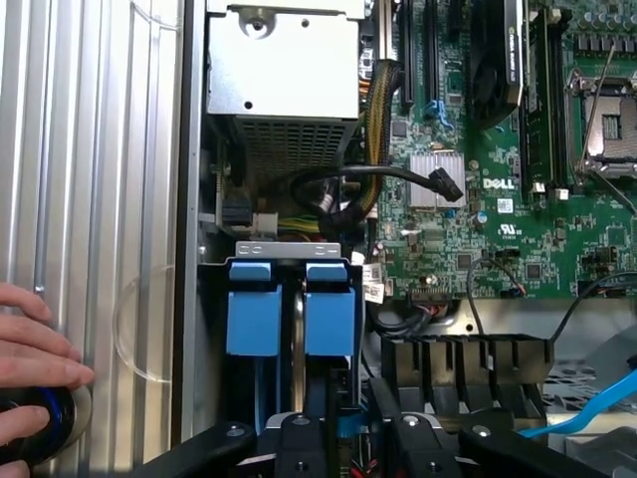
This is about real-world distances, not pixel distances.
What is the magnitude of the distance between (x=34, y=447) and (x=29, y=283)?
0.124 meters

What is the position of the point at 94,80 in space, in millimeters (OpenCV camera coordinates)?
(-189, -138, 328)

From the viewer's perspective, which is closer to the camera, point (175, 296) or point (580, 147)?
point (175, 296)

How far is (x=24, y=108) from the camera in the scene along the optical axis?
0.323m

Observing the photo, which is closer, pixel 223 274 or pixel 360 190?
pixel 223 274

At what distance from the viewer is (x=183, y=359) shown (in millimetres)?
147

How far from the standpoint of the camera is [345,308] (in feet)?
0.546

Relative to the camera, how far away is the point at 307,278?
165mm

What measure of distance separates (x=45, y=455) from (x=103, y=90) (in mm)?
284

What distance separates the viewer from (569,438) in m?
0.225

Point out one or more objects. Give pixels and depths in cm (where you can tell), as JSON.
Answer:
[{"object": "disk", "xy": [328, 306], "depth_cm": 16.6}, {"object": "power supply", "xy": [285, 60], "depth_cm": 16.3}, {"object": "motherboard", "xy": [497, 198], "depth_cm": 32.0}, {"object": "ribbed metal panel", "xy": [89, 198], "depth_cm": 32.1}, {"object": "light blue cable", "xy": [597, 398]}]

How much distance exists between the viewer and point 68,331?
31.2 centimetres

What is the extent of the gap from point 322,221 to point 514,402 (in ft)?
0.510

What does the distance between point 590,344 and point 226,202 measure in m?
0.331

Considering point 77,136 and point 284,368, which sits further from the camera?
point 77,136

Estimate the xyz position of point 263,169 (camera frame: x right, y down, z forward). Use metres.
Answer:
(-0.033, -0.045, 0.238)

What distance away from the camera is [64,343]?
0.960 ft

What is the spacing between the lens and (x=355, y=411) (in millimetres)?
158
